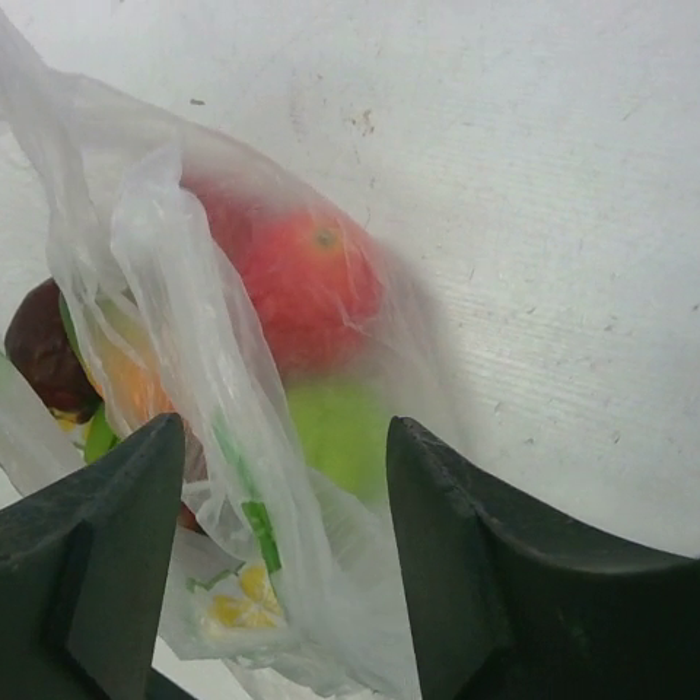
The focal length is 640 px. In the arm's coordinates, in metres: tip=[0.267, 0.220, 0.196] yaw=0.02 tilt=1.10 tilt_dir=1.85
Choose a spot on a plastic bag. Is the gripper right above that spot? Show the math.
Plastic bag: at (15, 193)
Spot straight below the gripper: (459, 440)
Gap right in the picture ≈ -0.334 m
Gap up in the picture ≈ 0.195 m
Picture right, in the arm's axes = (cos(yaw), sin(yaw)) = (cos(0.02), sin(0.02)) = (1.000, 0.020)
Picture up, in the arm's axes = (-sin(yaw), cos(yaw)) = (-0.020, 1.000)
Move = gap right × picture right + gap up × picture up = -0.334 × (1.000, 0.020) + 0.195 × (-0.020, 1.000) = (-0.338, 0.188) m
Goal = tip + move = (0.267, 0.220) + (-0.338, 0.188) = (-0.071, 0.408) m
Distance to move = √((-0.338)² + 0.188²) = 0.387 m
Lined up (within 0.02 m)? 0.387 ≥ 0.02, so no
